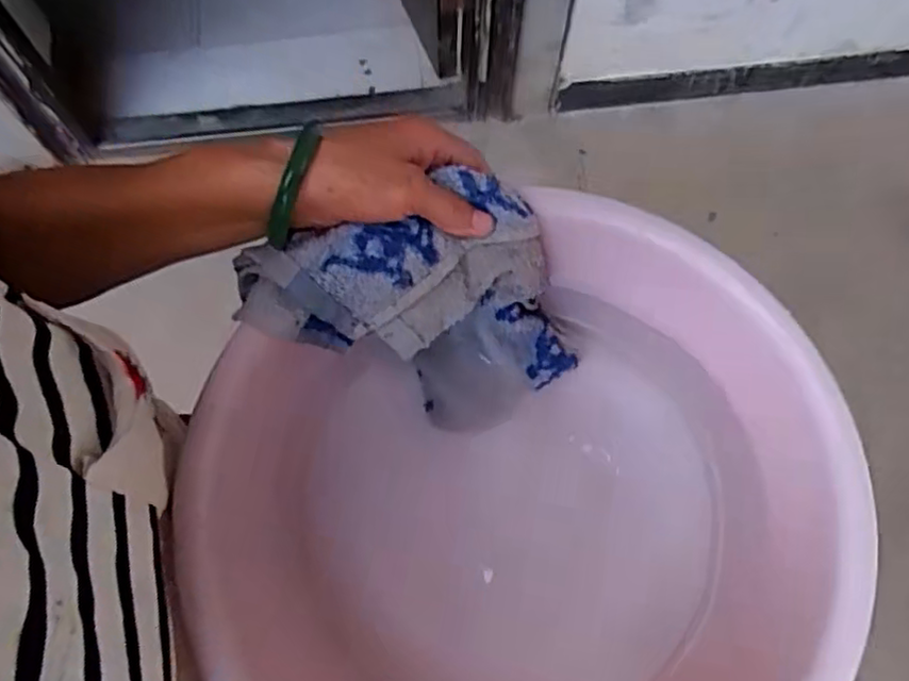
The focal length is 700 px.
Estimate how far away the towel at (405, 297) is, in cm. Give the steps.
Edge pixels: (235, 320), (521, 197)
True size: about 20.1 cm
Apparent size = sqrt((521 - 235)^2 + (320 - 197)^2) = 311 px
Distance from the camera = focal length * true size / apparent size = 700 * 20.1 / 311 = 45.2 cm
